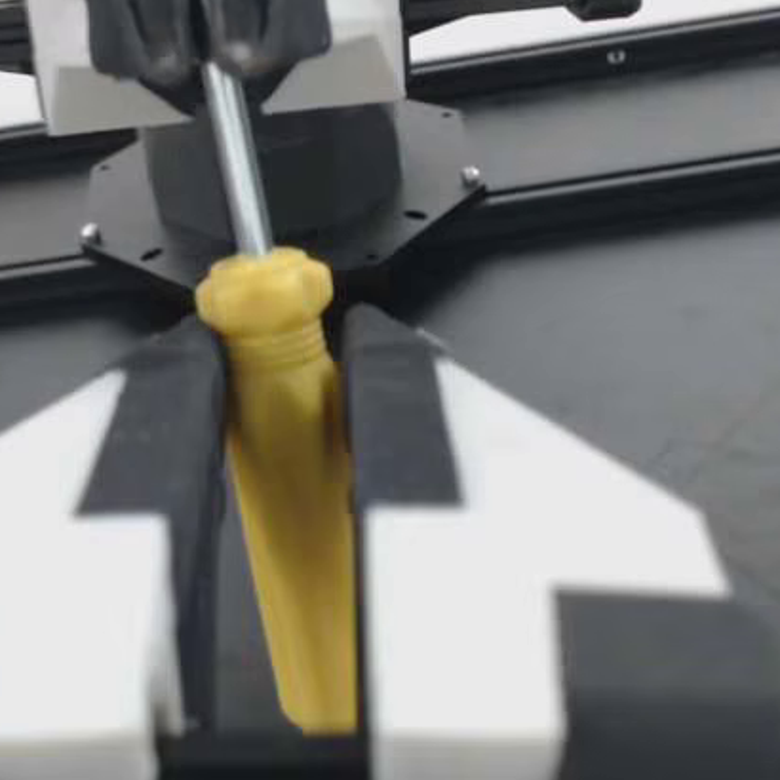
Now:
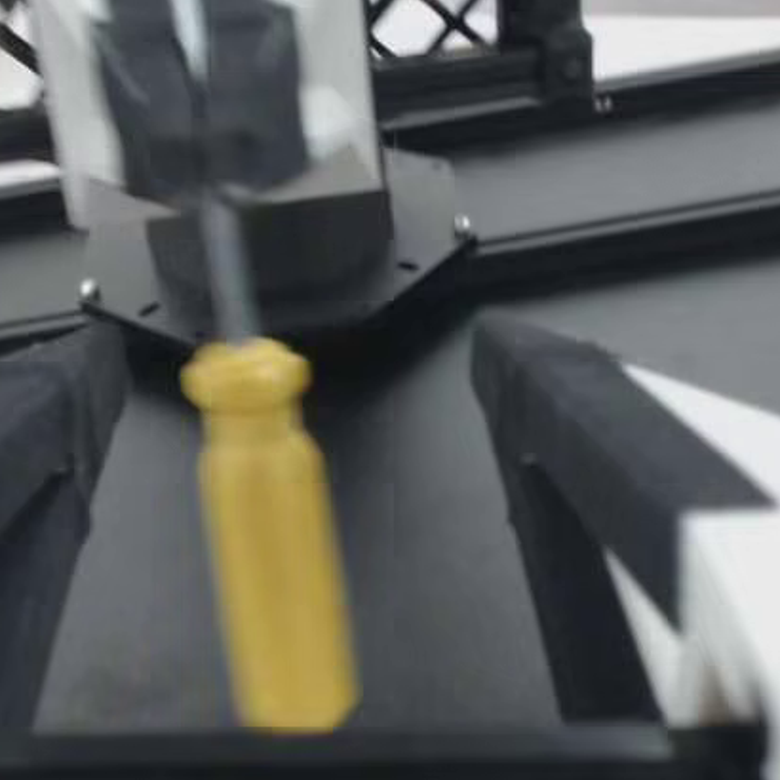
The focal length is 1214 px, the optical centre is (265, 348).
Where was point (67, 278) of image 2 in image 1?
[67, 222]
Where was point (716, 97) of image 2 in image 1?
[730, 53]
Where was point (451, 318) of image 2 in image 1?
[459, 269]
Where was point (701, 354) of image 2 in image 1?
[711, 309]
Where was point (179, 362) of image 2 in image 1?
[182, 307]
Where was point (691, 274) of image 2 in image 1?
[703, 229]
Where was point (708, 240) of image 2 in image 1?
[721, 195]
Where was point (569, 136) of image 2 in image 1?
[581, 88]
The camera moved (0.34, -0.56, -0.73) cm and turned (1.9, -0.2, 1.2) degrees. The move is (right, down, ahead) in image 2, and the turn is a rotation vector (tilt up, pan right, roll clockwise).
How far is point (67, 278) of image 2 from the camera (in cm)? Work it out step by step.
In image 1: (67, 222)
Lens distortion: small
Corrected for the turn = (67, 222) rotated by (-1.9, 0.2, -1.2) degrees = (70, 267)
Shift in y = 267 - 278 = -11 px
Pixels from centre = 267 - 348 = -81 px
Depth = (focal length * move down - pixels from centre * move ahead) / shift = (1214 * (-0.56) - (-81) * (-0.73)) / (-11) = (-679.84 - 59.13) / (-11) = -738.97 / (-11) = 67.2 cm
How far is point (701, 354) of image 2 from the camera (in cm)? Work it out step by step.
In image 1: (711, 309)
Lens distortion: small
Corrected for the turn = (711, 309) rotated by (-1.9, 0.2, -1.2) degrees = (715, 340)
Shift in x = 715 - 701 = 14 px
Pixels from centre = 715 - 265 = 450 px
Depth = (focal length * move right - pixels from centre * move ahead) / shift = (1214 * 0.34 - 450 * (-0.73)) / 14 = (412.76 - (-328.5)) / 14 = 741.26 / 14 = 52.9 cm
